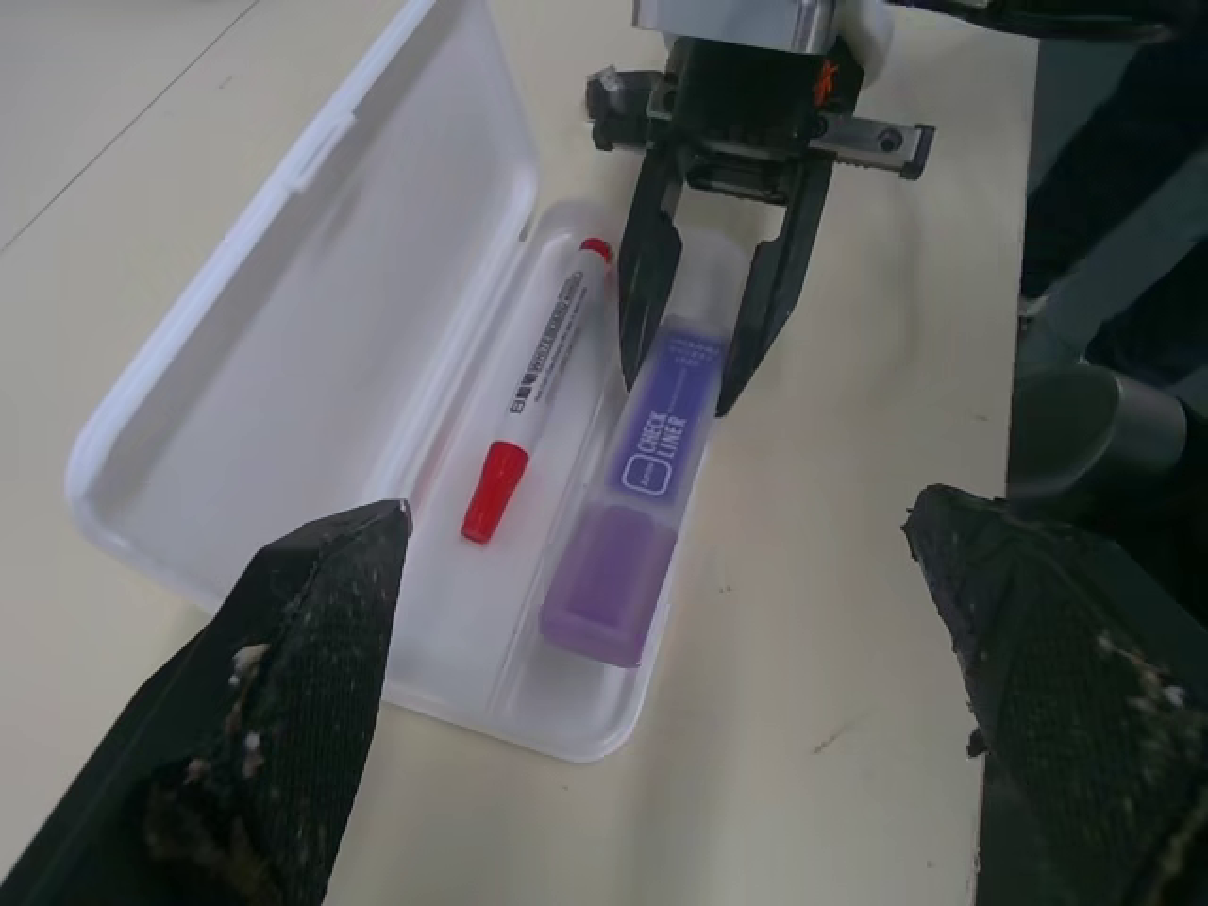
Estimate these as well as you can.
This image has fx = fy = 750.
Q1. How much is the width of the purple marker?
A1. ~2.6 centimetres.

